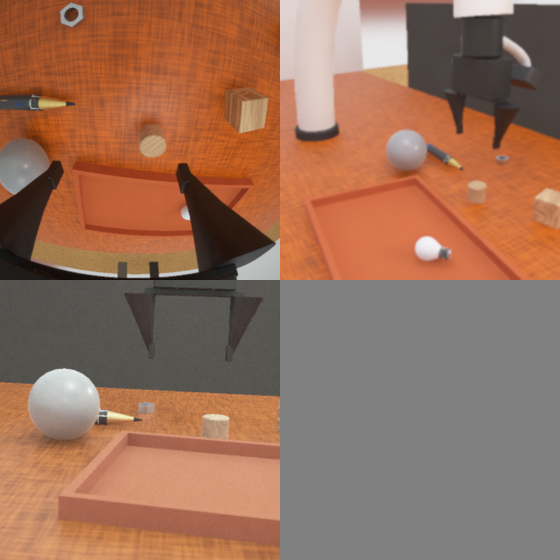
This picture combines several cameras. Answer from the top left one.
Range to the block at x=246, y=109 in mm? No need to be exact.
122
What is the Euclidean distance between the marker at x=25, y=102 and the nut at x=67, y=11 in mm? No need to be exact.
93
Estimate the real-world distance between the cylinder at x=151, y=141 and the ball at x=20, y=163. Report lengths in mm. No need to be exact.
129
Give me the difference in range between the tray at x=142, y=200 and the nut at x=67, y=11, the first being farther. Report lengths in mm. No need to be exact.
133
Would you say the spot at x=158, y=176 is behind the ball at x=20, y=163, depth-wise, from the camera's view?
Yep.
